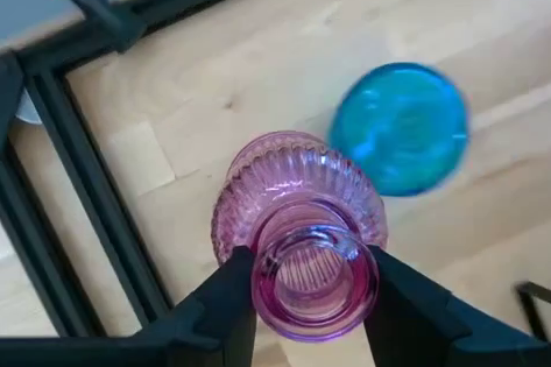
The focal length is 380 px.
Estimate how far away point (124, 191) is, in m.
0.269
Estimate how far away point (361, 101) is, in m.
0.190
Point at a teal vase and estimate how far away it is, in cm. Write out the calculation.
Position in the image: (403, 128)
Edge pixels: (357, 81), (451, 173)
Apparent size = sqrt((451 - 357)**2 + (173 - 81)**2) = 132 px
Real size ~ 6.8 cm
Depth = focal length * real size / apparent size = 380 * 6.8 / 132 = 19.6 cm
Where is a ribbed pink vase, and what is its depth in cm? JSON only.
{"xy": [298, 217], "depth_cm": 9.9}
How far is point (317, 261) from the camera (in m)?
0.090
